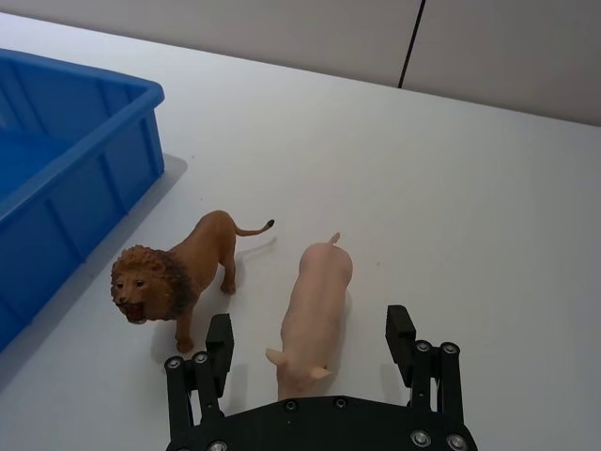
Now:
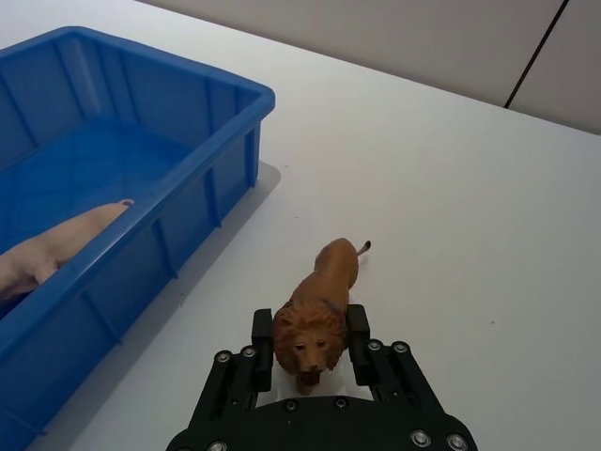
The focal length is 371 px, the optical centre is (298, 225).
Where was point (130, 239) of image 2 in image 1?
[19, 216]
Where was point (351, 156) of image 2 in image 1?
[254, 142]
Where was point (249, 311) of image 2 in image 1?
hidden
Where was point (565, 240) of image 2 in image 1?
[445, 189]
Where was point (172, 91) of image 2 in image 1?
[69, 97]
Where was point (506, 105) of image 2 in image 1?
[399, 85]
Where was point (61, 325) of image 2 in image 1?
out of view
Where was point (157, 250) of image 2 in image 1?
[56, 233]
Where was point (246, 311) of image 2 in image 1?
hidden
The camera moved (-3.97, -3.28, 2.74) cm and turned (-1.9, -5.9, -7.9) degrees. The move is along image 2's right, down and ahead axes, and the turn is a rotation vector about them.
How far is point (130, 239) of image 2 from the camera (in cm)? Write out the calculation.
Match in image 1: (19, 216)
Lens distortion: small
Corrected for the turn = (19, 216) rotated by (1.9, 5.9, 7.9) degrees = (78, 171)
Parallax in y = 171 - 239 = -68 px
Pixels from centre = 171 - 225 = -54 px
Depth = (focal length · move down - pixels from centre · move ahead) / parallax = (371 · (-3.28) - (-54) · 2.74) / (-68) = (-1216.88 - (-147.96)) / (-68) = -1068.92 / (-68) = 15.7 cm
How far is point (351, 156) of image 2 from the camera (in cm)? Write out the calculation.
Match in image 1: (254, 142)
Lens distortion: small
Corrected for the turn = (254, 142) rotated by (1.9, 5.9, 7.9) degrees = (305, 127)
Parallax in x = 305 - 351 = -46 px
Pixels from centre = 305 - 298 = 7 px
Depth = (focal length · move right - pixels from centre · move ahead) / parallax = (371 · (-3.97) - 7 · 2.74) / (-46) = (-1472.87 - 19.18) / (-46) = -1492.05 / (-46) = 32.4 cm
